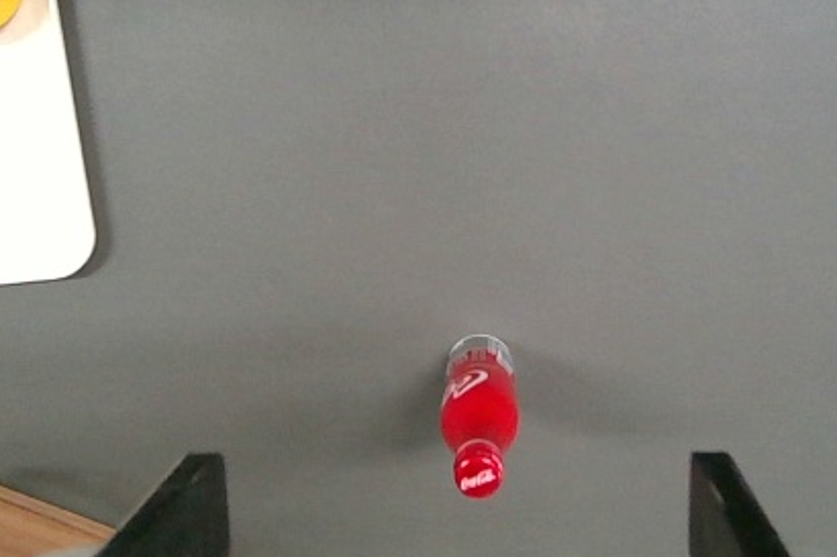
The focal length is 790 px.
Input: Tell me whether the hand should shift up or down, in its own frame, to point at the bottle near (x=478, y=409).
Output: Down
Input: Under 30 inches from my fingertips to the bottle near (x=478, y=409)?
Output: Yes
